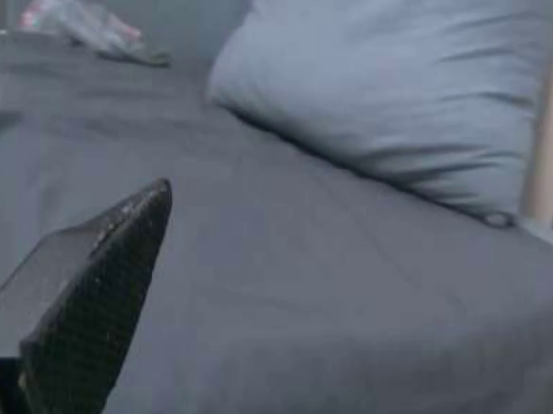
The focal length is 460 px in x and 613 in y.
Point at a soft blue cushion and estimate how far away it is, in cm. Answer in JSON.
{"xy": [396, 55], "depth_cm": 82.2}
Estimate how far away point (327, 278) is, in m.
0.43
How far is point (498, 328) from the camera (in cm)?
48.1
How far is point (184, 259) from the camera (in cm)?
39.1
